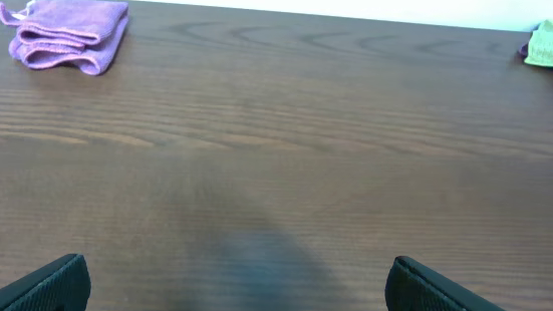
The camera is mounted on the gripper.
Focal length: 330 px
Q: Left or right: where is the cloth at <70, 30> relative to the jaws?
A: left
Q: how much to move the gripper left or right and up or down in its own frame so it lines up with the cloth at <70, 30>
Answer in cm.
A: left by 18.6, then up by 4.1
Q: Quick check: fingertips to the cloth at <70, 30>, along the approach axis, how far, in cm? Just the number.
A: 32.0
